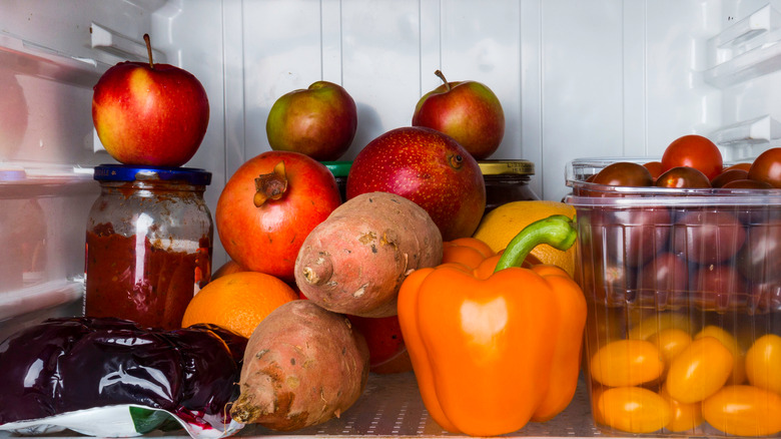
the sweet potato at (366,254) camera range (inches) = 18.1
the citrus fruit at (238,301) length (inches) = 2.4
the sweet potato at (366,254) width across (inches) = 2.3
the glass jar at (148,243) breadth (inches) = 2.9
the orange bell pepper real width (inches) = 3.6
